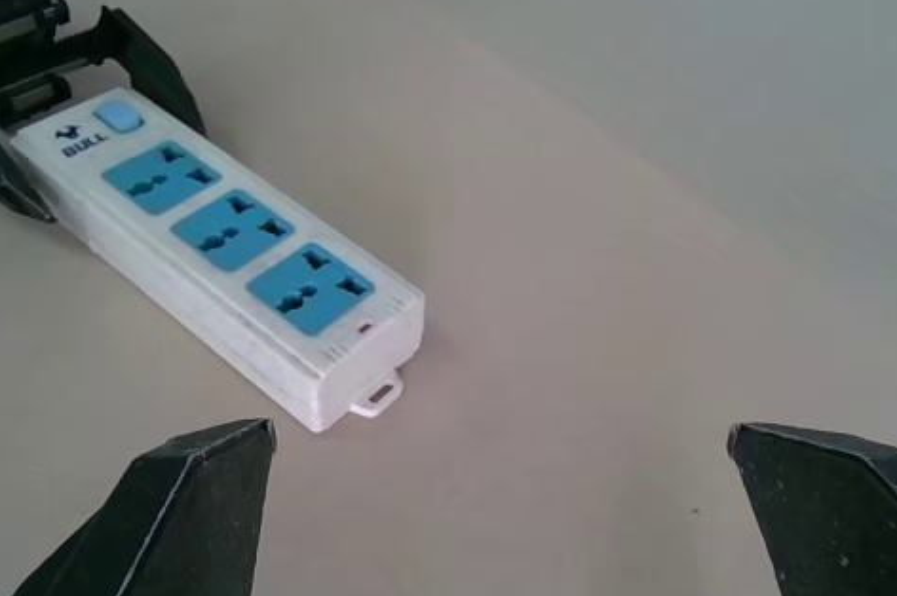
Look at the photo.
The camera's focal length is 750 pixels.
1. Sanity check: how long is the power strip really? I need it in mm.
180 mm
